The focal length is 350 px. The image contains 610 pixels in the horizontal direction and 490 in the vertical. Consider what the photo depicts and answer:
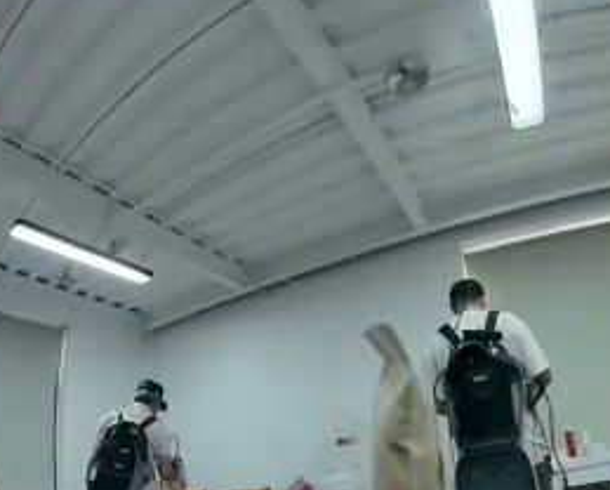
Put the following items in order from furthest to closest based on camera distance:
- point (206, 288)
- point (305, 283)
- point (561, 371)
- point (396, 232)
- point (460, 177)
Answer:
1. point (206, 288)
2. point (305, 283)
3. point (396, 232)
4. point (460, 177)
5. point (561, 371)

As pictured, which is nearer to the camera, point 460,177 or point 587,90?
point 587,90

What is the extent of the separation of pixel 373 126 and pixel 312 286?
169.6 cm

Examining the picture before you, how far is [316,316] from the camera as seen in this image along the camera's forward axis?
3.211 m

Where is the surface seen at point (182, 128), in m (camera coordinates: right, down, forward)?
(-0.749, -0.711, 2.286)

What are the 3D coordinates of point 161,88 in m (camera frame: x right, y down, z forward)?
(-0.804, -0.866, 2.040)

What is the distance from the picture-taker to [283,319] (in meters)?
3.416

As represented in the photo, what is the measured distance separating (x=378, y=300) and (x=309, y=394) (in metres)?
1.006

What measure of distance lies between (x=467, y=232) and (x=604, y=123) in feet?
4.381

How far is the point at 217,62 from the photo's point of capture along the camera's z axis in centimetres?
192.0

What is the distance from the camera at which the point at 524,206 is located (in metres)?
2.419

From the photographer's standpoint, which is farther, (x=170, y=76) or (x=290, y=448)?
(x=290, y=448)

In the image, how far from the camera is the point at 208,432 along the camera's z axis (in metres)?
3.390

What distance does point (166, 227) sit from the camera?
3105mm

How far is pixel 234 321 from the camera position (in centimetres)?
377.8

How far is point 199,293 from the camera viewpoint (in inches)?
159.04

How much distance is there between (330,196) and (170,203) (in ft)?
3.992

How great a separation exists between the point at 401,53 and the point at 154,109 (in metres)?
1.384

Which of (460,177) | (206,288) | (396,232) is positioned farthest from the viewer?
(206,288)

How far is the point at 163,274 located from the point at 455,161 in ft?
9.773

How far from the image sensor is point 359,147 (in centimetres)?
240.4

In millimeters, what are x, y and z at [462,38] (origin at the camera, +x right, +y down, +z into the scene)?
(621, -952, 1452)

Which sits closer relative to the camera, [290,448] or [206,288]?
[290,448]
